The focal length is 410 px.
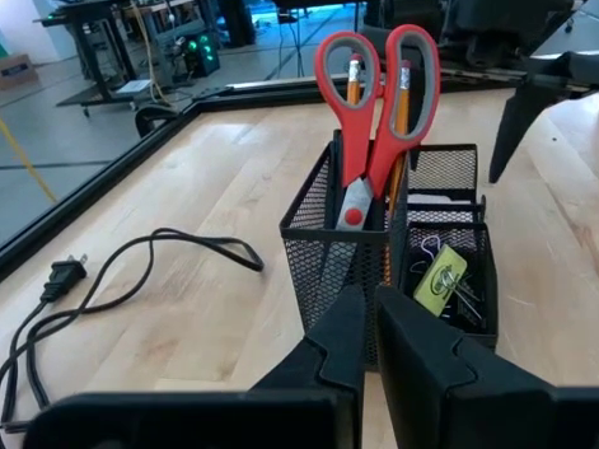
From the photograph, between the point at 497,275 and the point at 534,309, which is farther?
the point at 497,275

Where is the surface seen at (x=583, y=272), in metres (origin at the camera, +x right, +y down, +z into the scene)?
(0.199, 0.034, 0.275)

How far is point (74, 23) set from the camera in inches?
140.82

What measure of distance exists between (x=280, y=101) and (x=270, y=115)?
0.155 ft

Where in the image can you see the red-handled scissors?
[374, 106]

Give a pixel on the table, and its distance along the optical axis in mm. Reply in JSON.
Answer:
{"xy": [379, 420], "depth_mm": 216}

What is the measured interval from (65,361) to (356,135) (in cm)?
25.3

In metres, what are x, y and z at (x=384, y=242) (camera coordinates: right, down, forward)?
(0.040, 0.008, 0.191)

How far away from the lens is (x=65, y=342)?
31.2 centimetres

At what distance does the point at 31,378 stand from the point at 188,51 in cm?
462.5

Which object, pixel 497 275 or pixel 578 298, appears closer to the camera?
pixel 578 298

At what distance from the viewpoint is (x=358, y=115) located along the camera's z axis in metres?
0.220

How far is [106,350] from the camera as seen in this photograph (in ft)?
0.979

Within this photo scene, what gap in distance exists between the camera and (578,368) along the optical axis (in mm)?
218

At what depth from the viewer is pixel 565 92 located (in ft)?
0.937

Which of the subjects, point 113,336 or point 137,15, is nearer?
point 113,336

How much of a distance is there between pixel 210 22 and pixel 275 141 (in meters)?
4.675

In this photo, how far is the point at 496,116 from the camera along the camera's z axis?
52.8 cm

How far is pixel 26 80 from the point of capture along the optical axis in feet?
17.708
